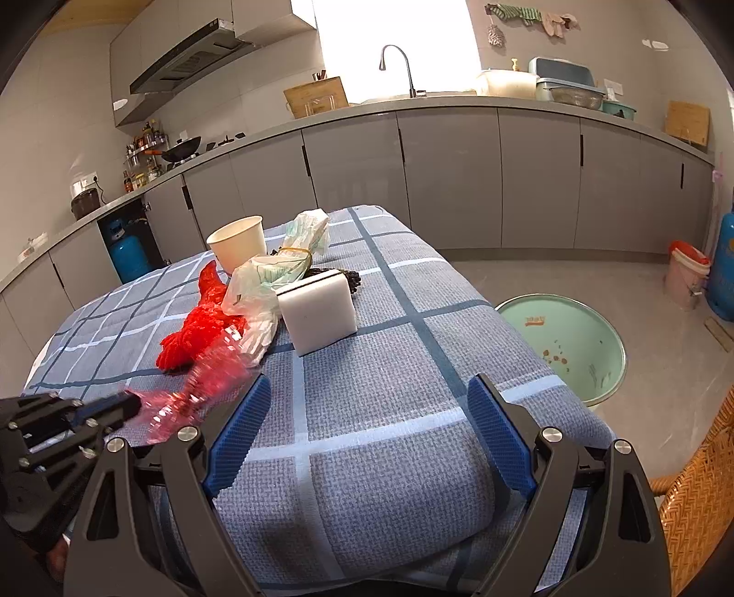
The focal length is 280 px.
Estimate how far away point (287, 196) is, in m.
1.275
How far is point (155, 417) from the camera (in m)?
0.142
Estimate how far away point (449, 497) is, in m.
0.119
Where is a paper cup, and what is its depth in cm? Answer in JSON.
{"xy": [238, 241], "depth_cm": 28.6}
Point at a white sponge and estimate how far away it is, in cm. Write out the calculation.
Position in the image: (317, 307)
Edge pixels: (285, 323), (351, 299)
Size in pixels = √((351 - 285)² + (323 - 299)²) = 70 px
Physical size ≈ 5.5 cm
Distance = focal length × physical size / size in pixels = 280 × 5.5 / 70 = 22.0 cm
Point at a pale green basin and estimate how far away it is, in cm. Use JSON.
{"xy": [582, 347], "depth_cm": 36.8}
